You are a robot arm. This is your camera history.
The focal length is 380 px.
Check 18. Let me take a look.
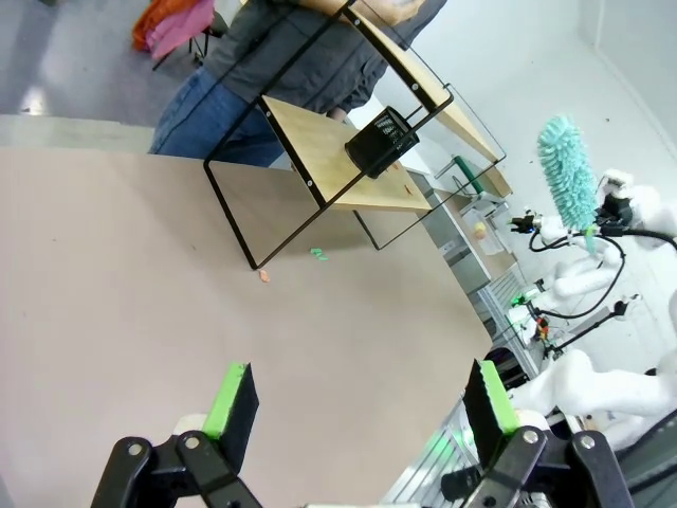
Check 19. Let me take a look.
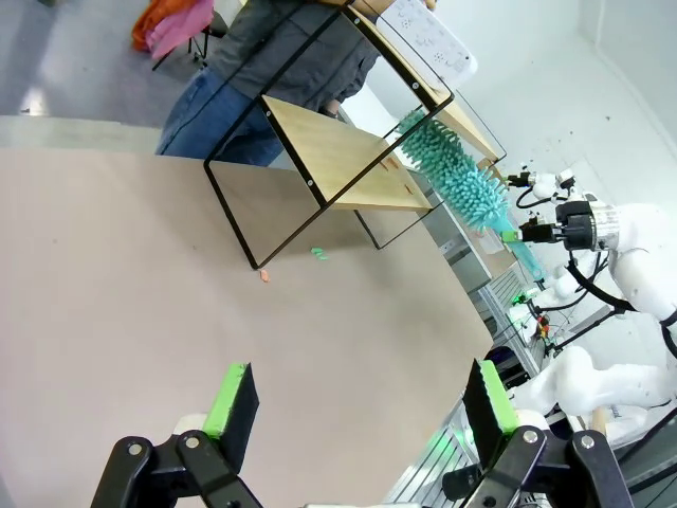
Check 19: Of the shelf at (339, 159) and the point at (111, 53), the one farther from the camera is the point at (111, 53).
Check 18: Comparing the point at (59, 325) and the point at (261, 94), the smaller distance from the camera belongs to the point at (59, 325).
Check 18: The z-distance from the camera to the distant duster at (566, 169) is 24.1 inches.
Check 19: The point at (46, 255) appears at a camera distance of 13.1 inches.
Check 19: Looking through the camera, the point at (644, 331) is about 114.0 inches away.
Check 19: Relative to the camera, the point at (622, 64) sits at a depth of 101.9 inches.
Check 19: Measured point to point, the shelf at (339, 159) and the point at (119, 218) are 13.5 inches apart.
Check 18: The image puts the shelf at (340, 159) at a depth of 23.5 inches.
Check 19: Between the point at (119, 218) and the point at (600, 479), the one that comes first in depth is the point at (600, 479).
